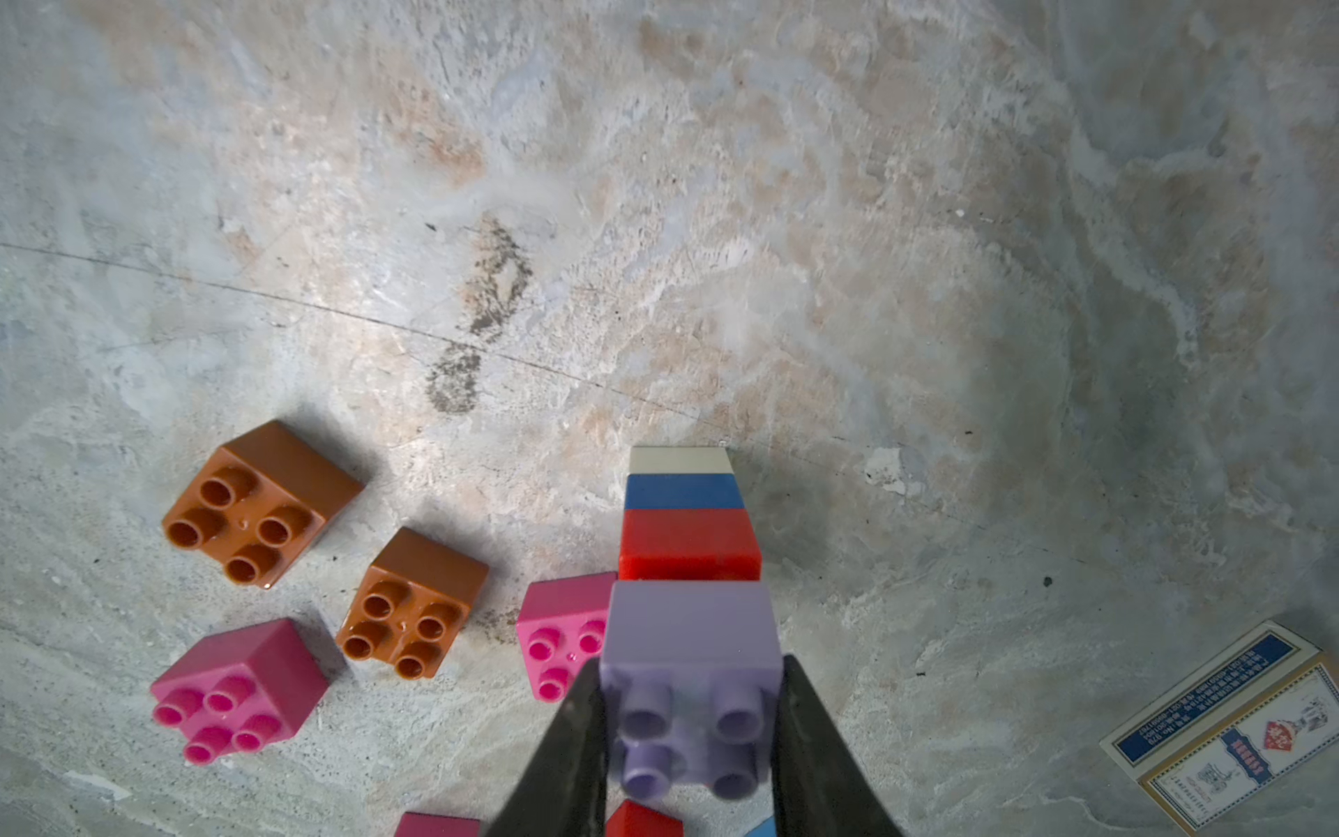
### If the blue brick at [653, 489] stays put and the pink brick at [239, 692] is nudged so they separate, which way is the pink brick at [239, 692] nudged, left or right, as the camera sees it?
left

### Cropping away the upper part of the picture bit by bit, which of the pink brick at [239, 692] or the blue brick at [653, 489] is the last to remain?
the pink brick

### Would the camera flash's light be weaker by the time it reached the lilac lego brick at [690, 664] than at the pink brick at [239, 692]?
no

### If a portrait-mode effect kept the foreground crisp and blurred the background, which of the lilac lego brick at [690, 664] or the pink brick at [239, 692] would end up blurrier?
the pink brick

### If the photo were rotated 180 degrees, which side would the pink brick at [239, 692] end up on, right or left?
right

